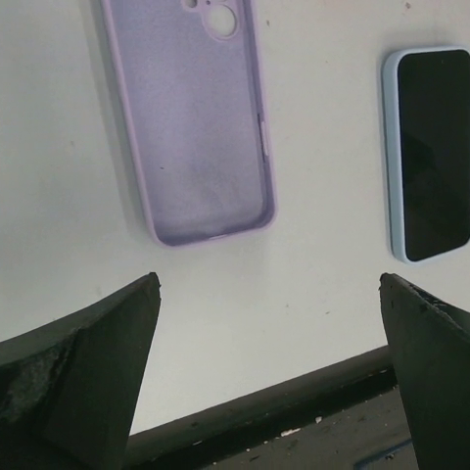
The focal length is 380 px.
<question>How far away from the fingertips is the lavender case at pixel (187,73)? Use m. Number only.</question>
<answer>0.126</answer>
<question>How far apart sideways are the gripper tips and the phone at pixel (427,80), and in what direction? Use m.</question>
<answer>right by 0.107</answer>
<question>What is the depth gap between the gripper fingertips and the phone at pixel (427,80), along the approach direction only? Use m. Number only.</question>
<answer>0.164</answer>
